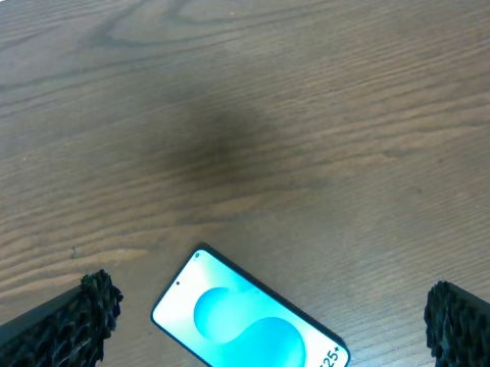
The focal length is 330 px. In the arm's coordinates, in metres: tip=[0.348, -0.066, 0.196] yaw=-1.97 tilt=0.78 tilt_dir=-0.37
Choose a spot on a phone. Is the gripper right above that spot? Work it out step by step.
Phone: at (238, 325)
Going straight down, the gripper lands at: (275, 297)
Offset right in the image ≈ -0.031 m
Offset up in the image ≈ -0.023 m
Image right, in the arm's axes = (cos(yaw), sin(yaw)) = (cos(-1.97), sin(-1.97)) = (-0.389, -0.921)
Image up, in the arm's axes = (-sin(yaw), cos(yaw)) = (0.921, -0.389)
Move = offset right × image right + offset up × image up = -0.031 × (-0.389, -0.921) + (-0.023) × (0.921, -0.389) = (-0.009, 0.037) m
New position = tip + move = (0.348, -0.066) + (-0.009, 0.037) = (0.339, -0.029) m
Length of the move = √((-0.009)² + 0.037²) = 0.038 m
Lined up (within 0.02 m)? 0.038 ≥ 0.02, so no
